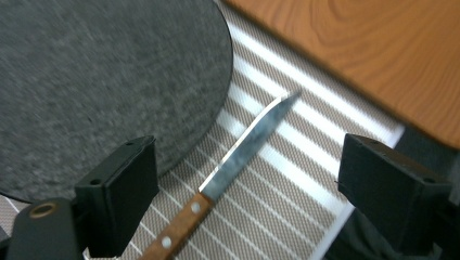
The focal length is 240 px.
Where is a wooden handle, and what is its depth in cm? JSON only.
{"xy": [163, 248], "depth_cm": 14.0}
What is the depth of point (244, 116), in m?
0.177
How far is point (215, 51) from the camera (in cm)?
18.1
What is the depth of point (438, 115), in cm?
17.3
